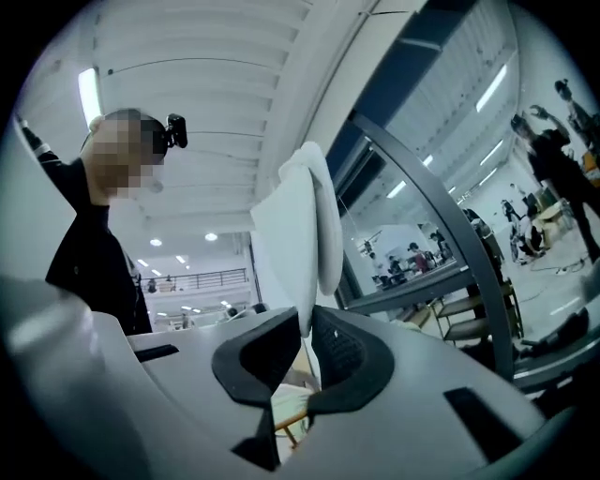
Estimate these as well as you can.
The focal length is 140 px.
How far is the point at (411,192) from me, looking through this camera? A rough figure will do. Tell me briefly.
Seen from the camera, the point at (411,192) lies at a depth of 57 centimetres.
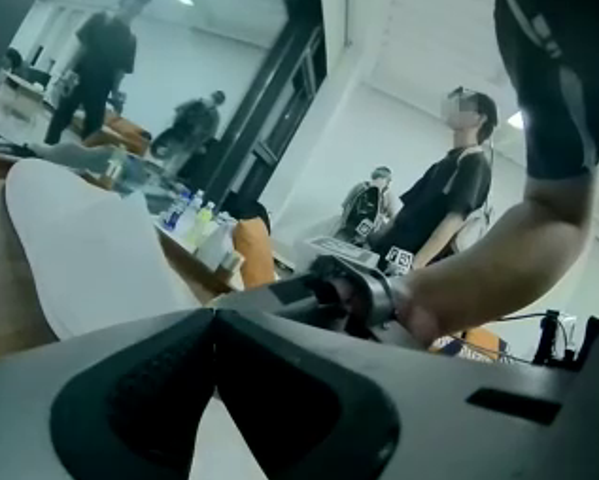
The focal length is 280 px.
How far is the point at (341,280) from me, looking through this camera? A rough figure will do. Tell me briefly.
Seen from the camera, the point at (341,280) lies at a depth of 24 centimetres.
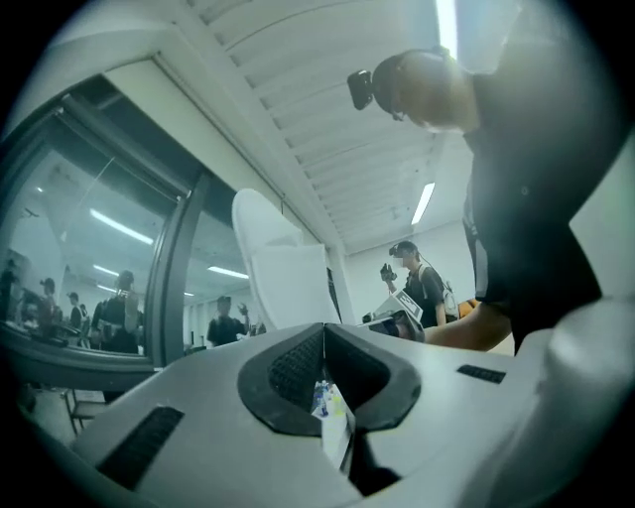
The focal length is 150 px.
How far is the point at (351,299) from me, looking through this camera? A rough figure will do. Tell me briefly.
Seen from the camera, the point at (351,299) lies at a depth of 284 centimetres.
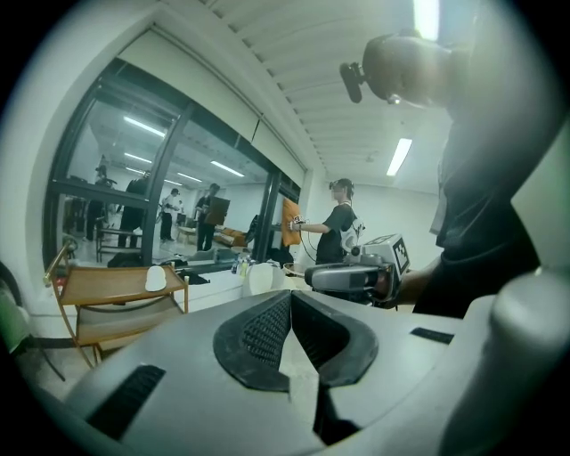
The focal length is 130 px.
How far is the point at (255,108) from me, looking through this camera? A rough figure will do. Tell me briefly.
Seen from the camera, the point at (255,108) lies at a depth of 143 centimetres.
